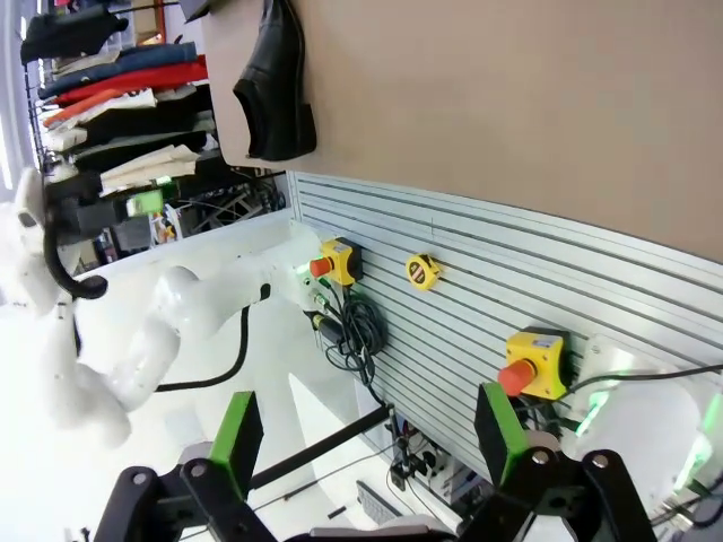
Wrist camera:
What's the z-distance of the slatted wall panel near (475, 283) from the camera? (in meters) 0.626 meters
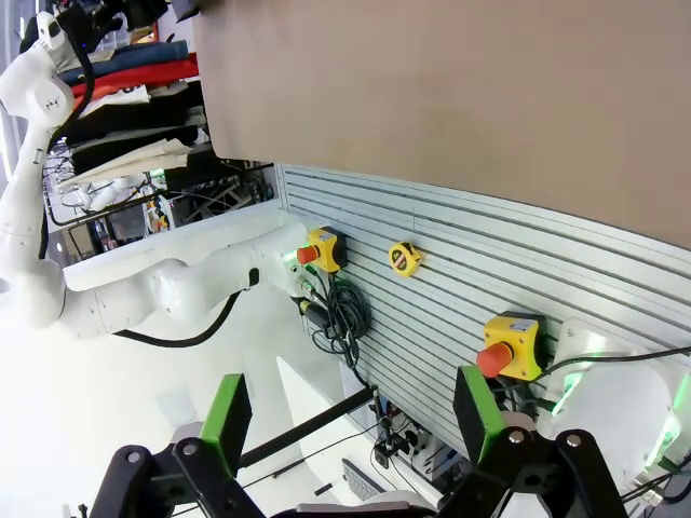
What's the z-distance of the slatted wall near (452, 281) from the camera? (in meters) 0.636 meters
